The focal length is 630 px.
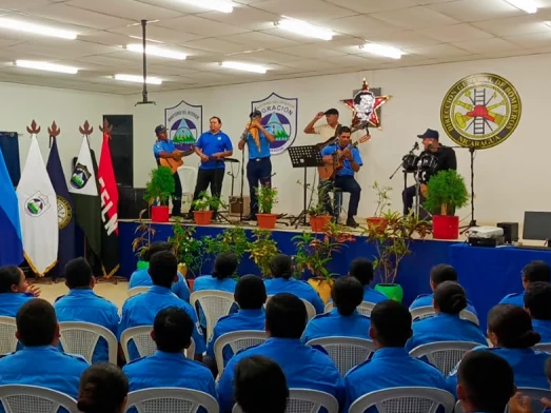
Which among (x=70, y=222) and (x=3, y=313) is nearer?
(x=3, y=313)

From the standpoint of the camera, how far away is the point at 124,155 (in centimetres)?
1195

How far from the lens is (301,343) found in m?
2.82

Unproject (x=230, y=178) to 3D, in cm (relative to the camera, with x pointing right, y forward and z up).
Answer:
(-87, 1205, 53)

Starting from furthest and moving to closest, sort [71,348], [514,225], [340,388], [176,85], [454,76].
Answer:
1. [176,85]
2. [454,76]
3. [514,225]
4. [71,348]
5. [340,388]

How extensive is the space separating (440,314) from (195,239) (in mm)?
5435

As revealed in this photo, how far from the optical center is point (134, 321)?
3737mm

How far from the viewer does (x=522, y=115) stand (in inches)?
376

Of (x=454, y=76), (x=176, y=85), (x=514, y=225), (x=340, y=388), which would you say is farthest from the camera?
(x=176, y=85)

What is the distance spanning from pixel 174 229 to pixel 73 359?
19.4 ft

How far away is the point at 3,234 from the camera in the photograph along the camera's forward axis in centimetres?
811

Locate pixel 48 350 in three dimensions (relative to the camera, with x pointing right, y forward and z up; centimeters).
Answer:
(-98, 270, -62)

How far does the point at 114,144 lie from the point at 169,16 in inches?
229

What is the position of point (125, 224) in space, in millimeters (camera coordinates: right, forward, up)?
(-2273, 9515, -280)

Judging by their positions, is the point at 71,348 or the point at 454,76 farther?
the point at 454,76

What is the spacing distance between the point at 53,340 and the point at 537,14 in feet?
20.4

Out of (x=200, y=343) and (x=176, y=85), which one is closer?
(x=200, y=343)

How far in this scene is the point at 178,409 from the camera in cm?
244

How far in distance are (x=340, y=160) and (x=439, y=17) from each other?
250 cm

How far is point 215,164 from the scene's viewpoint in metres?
9.62

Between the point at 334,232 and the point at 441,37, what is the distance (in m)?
2.88

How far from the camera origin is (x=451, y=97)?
32.8 ft

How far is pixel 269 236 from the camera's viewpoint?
777cm
